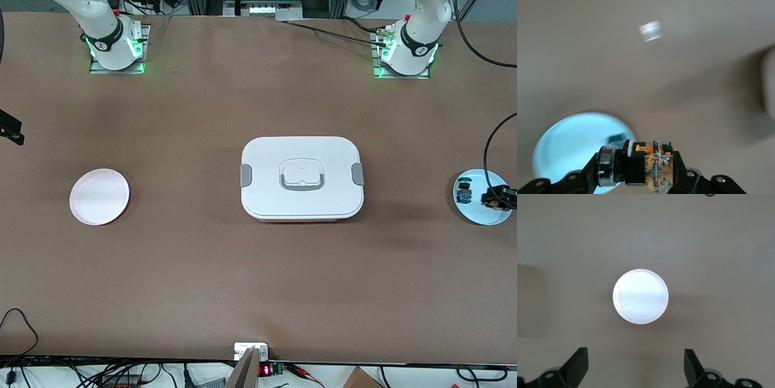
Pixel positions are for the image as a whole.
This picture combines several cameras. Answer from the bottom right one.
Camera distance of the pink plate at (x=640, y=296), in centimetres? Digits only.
55.3

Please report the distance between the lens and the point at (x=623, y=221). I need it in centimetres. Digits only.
52.7

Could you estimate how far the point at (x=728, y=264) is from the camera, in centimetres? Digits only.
53.7

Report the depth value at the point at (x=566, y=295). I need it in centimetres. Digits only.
56.5

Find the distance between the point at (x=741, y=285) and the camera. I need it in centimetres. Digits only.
54.5

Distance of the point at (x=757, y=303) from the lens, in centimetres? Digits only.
55.1

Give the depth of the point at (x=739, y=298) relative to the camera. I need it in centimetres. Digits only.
55.1

